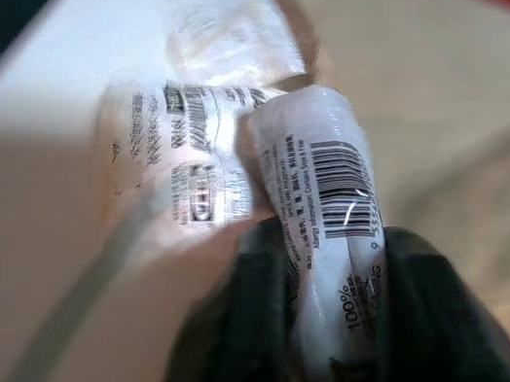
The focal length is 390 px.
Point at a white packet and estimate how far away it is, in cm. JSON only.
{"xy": [311, 143], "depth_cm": 9.4}
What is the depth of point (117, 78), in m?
0.129
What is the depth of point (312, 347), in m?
0.071
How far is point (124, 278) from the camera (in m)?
0.092
